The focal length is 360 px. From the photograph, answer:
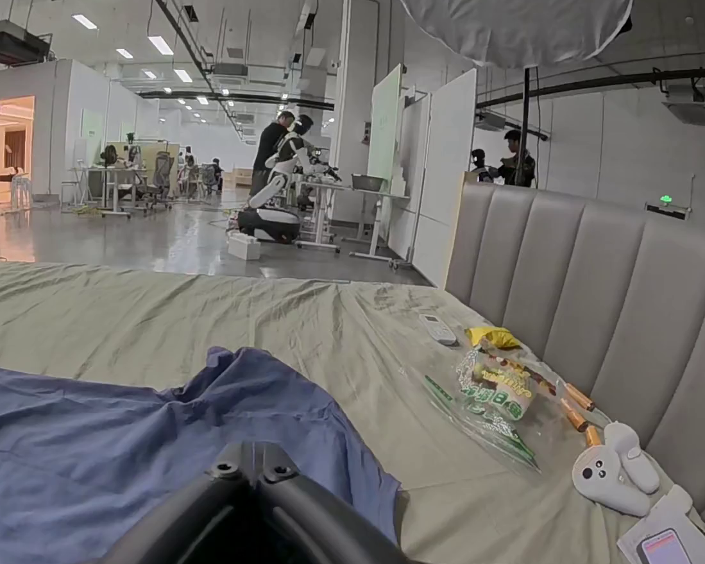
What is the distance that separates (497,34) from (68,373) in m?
1.414

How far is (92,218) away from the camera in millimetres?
4358

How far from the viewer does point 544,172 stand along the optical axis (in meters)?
7.691

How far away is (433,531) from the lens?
0.306 m

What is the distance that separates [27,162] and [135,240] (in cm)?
466.4

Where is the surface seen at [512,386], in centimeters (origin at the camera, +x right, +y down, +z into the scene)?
(24.6, 15.0, 50.9)

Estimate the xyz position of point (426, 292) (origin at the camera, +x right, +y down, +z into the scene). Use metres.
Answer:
(0.228, 0.032, 1.117)

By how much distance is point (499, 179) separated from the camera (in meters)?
4.345

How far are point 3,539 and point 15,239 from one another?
4435 mm

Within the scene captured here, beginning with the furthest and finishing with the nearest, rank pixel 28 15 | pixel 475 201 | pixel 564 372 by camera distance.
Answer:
pixel 28 15
pixel 475 201
pixel 564 372

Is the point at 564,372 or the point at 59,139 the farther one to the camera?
the point at 59,139

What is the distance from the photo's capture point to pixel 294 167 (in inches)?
160.28

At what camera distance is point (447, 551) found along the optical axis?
0.931 ft

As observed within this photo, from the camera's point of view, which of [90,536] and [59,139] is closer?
[90,536]

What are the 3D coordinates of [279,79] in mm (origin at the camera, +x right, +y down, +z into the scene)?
(-1364, -4415, 7039)

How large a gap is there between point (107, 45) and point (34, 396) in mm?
8389

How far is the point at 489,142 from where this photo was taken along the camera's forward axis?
27.913ft

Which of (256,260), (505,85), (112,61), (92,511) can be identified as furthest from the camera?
(505,85)

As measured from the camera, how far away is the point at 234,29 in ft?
20.753

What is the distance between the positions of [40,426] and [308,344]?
46.0 cm

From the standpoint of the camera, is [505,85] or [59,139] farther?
[505,85]

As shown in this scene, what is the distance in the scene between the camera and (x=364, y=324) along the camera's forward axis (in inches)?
31.38

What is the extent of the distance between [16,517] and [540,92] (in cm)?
927.4
